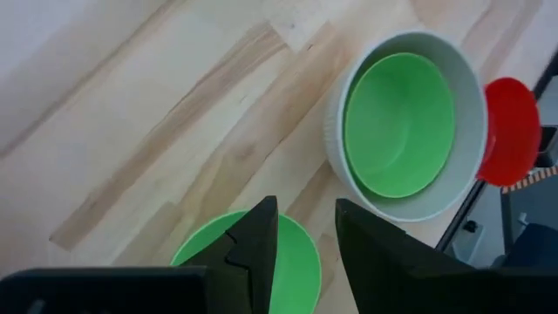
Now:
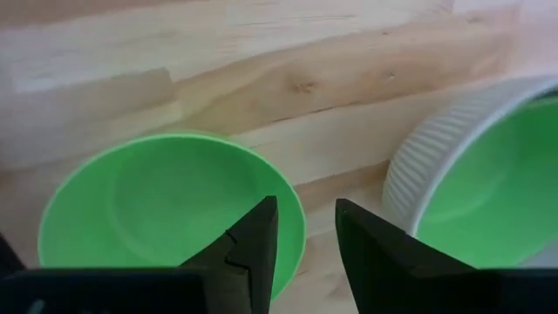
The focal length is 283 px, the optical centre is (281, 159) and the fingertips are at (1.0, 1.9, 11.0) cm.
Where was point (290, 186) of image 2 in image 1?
[282, 214]
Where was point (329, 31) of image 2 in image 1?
[238, 114]
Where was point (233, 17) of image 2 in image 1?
[184, 148]
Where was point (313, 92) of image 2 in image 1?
[255, 150]
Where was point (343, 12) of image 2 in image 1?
[238, 100]
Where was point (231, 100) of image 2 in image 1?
[214, 190]
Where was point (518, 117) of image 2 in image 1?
[374, 76]
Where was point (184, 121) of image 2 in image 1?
[197, 221]
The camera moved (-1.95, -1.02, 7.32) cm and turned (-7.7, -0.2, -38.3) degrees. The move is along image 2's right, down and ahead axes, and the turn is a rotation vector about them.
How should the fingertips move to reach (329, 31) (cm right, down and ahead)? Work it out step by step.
In image 1: (238, 114)
Lens distortion: small
Corrected for the turn = (238, 114) rotated by (7.7, 0.2, 38.3) degrees = (288, 59)
Parallax in x = 288 - 329 = -41 px
Pixels from centre = 288 - 281 = 7 px
Depth = (focal length * move right - pixels from centre * move ahead) / parallax = (283 * (-1.95) - 7 * 7.32) / (-41) = (-551.85 - 51.24) / (-41) = -603.09 / (-41) = 14.7 cm
Right of the camera = (x - centre x) * depth / focal length = (329 - 281) * 14.7 / 283 = 2.5 cm
Down from the camera = (y - centre y) * depth / focal length = (31 - 159) * 14.7 / 283 = -6.6 cm
Offset = (right, down, depth) - fingertips = (2.5, -6.6, 14.7) - (1.0, 1.9, 11.0) = (1.5, -8.5, 3.7) cm
Would closing now pinch that exact spot? no
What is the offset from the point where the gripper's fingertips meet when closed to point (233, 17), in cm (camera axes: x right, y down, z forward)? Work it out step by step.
In image 1: (184, 148)
Lens distortion: small
Corrected for the turn = (184, 148) rotated by (7.7, 0.2, 38.3) degrees = (223, 53)
Parallax in y = 53 - 17 = 36 px
Pixels from centre = 53 - 159 = -106 px
Depth = (focal length * move down - pixels from centre * move ahead) / parallax = (283 * (-1.02) - (-106) * 7.32) / 36 = (-288.66 - (-775.92)) / 36 = 487.26 / 36 = 13.5 cm
Right of the camera = (x - centre x) * depth / focal length = (233 - 281) * 13.5 / 283 = -2.3 cm
Down from the camera = (y - centre y) * depth / focal length = (17 - 159) * 13.5 / 283 = -6.8 cm
Offset = (right, down, depth) - fingertips = (-2.3, -6.8, 13.5) - (1.0, 1.9, 11.0) = (-3.3, -8.7, 2.5) cm
Would closing now pinch that exact spot? no
